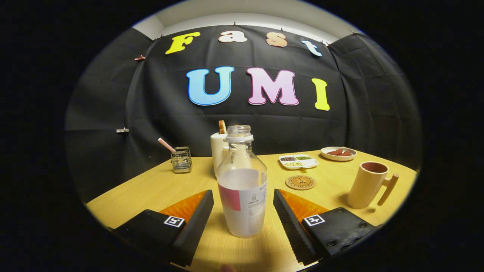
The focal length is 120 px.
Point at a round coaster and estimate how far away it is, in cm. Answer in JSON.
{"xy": [300, 182], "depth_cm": 31.6}
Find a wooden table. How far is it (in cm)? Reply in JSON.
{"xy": [151, 189], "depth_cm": 27.1}
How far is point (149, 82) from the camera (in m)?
0.580
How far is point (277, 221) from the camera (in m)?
0.179
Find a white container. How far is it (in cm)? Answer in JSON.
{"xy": [219, 150], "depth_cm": 35.5}
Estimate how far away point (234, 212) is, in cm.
12.6
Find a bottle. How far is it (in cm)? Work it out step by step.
Pixel: (242, 185)
Endpoints: (217, 185), (267, 177)
Size in pixels = √((267 - 217)² + (185 - 177)²) = 51 px
True size ≈ 5.5 cm
Depth = focal length × true size / size in pixels = 120 × 5.5 / 51 = 12.9 cm
